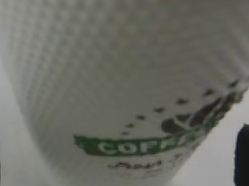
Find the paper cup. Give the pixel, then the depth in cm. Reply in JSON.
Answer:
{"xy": [126, 57], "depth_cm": 6.7}

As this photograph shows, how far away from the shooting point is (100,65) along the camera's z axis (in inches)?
2.77

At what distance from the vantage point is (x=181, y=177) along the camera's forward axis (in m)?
0.164

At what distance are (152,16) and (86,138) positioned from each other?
0.049 metres

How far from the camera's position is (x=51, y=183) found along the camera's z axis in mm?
148

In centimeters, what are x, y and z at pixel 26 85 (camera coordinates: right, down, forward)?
(-2.3, -0.2, 9.2)

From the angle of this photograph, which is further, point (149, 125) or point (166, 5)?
point (149, 125)

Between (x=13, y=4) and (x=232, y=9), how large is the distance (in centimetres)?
3.7

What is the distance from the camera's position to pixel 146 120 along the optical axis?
0.088 metres

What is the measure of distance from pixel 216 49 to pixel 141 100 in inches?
0.76

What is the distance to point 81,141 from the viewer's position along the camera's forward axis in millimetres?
101

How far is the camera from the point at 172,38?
0.062 m

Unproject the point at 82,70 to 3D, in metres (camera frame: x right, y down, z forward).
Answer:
(-0.008, -0.004, 0.073)

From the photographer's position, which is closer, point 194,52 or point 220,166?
point 194,52

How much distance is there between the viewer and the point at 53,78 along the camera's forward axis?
3.16 inches

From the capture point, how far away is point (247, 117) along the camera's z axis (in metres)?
0.187

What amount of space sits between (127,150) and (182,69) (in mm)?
37

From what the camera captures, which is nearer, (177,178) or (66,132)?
(66,132)
